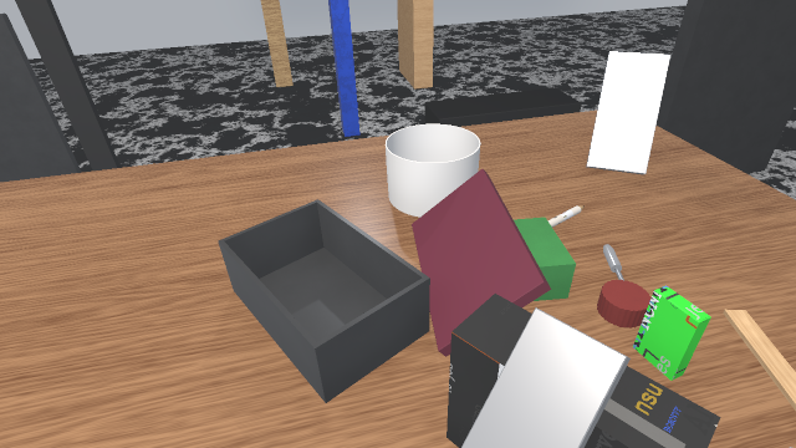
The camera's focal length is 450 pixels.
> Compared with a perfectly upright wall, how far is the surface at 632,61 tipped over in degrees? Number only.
32
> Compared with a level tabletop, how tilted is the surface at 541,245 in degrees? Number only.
0
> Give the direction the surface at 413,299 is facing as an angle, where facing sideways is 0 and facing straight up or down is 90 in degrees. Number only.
0
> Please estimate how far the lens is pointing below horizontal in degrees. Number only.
34
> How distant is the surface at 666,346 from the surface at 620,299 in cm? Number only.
5.4
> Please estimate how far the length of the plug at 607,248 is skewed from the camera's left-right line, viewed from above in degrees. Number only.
84
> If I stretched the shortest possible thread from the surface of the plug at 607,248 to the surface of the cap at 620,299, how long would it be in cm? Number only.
1.5
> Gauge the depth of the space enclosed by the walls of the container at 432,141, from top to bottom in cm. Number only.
6.1
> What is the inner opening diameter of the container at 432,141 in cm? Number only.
10.4
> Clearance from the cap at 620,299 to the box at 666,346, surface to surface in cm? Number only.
1.5
